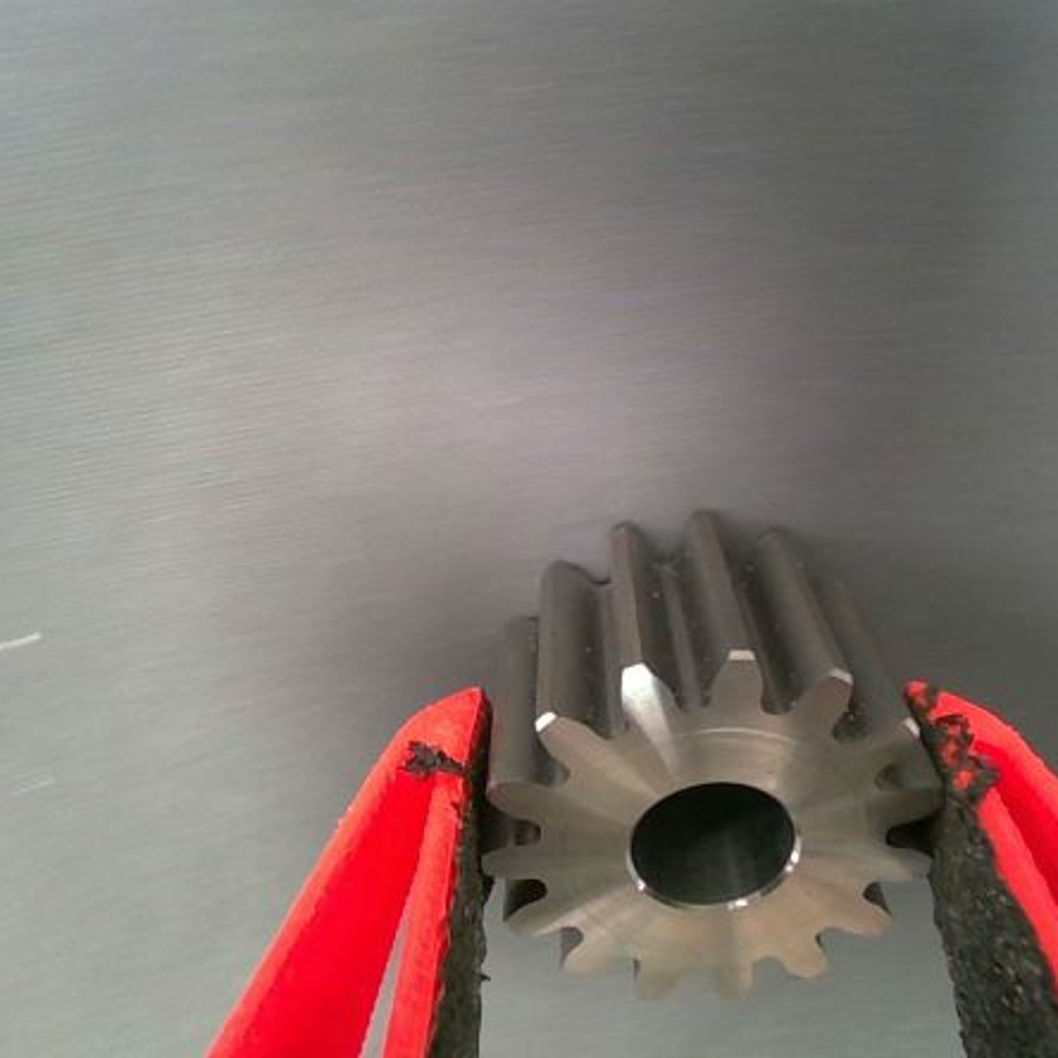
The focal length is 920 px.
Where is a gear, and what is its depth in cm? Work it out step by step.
Position in the image: (713, 830)
Opposite edges: (494, 743), (929, 769)
Size in pixels = sqrt((929 - 494)**2 + (769 - 743)**2) = 436 px
Actual size ~ 3.9 cm
Distance from the camera = focal length * actual size / size in pixels = 920 * 3.9 / 436 = 8.2 cm
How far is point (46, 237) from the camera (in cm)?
8.1
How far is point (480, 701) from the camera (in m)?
0.089
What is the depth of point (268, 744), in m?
0.105
